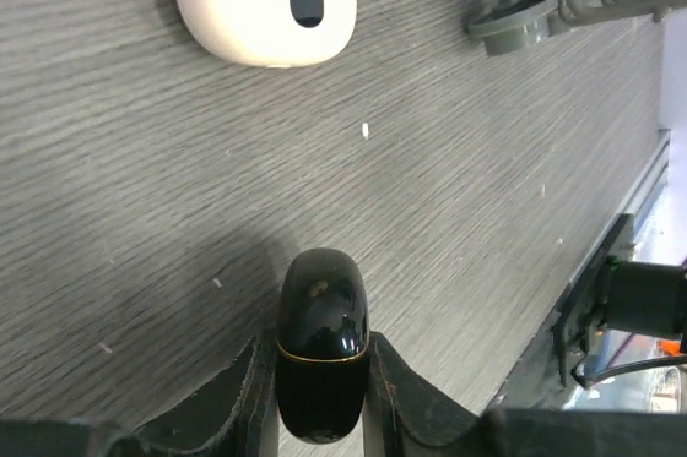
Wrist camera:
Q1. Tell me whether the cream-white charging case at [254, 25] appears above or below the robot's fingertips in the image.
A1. In the image, the cream-white charging case at [254, 25] is above the robot's fingertips.

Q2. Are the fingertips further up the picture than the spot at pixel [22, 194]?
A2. No.

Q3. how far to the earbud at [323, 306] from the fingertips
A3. That's about 3.5 cm.

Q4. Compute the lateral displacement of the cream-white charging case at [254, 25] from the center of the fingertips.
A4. Approximately 1.4 cm left.

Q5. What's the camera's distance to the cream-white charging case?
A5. Close to 11.0 cm.

